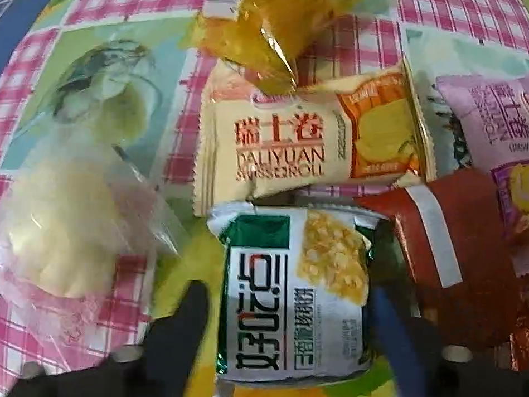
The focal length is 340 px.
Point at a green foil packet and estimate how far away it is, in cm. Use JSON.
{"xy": [294, 286], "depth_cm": 11.4}
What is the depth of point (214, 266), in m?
0.143
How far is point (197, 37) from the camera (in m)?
0.150
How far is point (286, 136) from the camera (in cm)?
12.3
